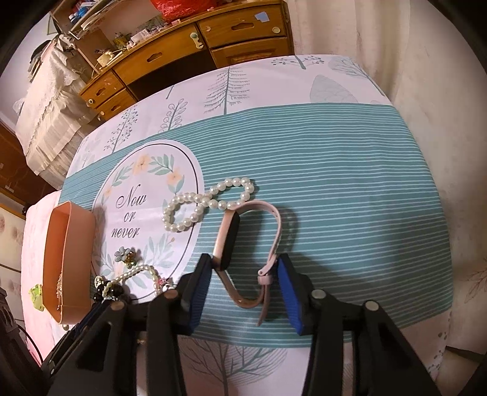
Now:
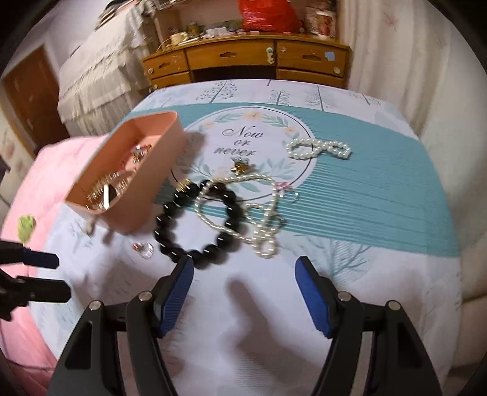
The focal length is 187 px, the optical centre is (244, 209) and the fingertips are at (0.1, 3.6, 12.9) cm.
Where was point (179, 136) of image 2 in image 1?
[83, 223]
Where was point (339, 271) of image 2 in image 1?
[232, 374]
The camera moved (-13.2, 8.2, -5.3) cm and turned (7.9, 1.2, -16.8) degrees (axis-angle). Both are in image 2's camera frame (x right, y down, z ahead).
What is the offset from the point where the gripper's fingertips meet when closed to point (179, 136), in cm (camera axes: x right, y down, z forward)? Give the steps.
In image 1: (83, 223)
Lens distortion: too large to triangulate
Depth ≈ 22.5 cm
Right of the camera ≈ -8.7 cm
Down from the camera ≈ -9.9 cm
From the fingertips = (right, down, depth) − fingertips = (-8.7, -9.9, 22.5) − (0.1, 3.6, 12.9) = (-8.8, -13.5, 9.6) cm
Between the fingers? no
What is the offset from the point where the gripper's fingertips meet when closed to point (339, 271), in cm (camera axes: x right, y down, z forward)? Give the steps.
In image 1: (232, 374)
Lens distortion: too large to triangulate
Depth ≈ 13.9 cm
Right of the camera ≈ 8.1 cm
Down from the camera ≈ 5.3 cm
From the fingertips = (right, down, depth) − fingertips = (8.1, 5.3, 13.9) − (0.1, 3.6, 12.9) = (8.0, 1.7, 1.0) cm
Between the fingers? no
